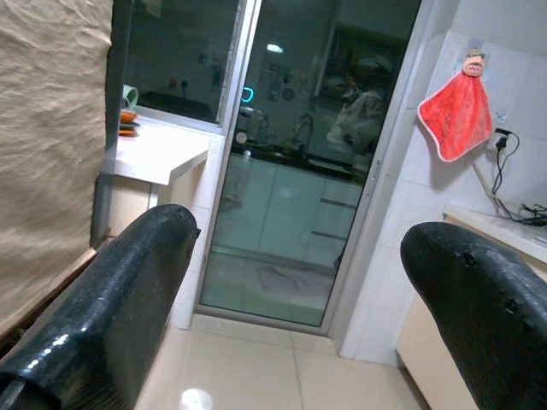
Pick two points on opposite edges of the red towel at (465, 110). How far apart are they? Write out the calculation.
Real size ≈ 21.5 cm
Opposite edges: (443, 88), (490, 134)
Apparent size = √((490 - 443)² + (134 - 88)²) = 66 px
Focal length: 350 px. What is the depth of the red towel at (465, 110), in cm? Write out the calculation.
Depth = focal length × real size / apparent size = 350 × 21.5 / 66 = 114.0 cm
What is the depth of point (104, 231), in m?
0.564
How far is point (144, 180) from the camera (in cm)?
73.1
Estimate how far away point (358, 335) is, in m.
1.360
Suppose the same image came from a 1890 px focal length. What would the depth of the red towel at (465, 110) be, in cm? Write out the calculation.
Depth = focal length × real size / apparent size = 1890 × 21.5 / 66 = 615.7 cm
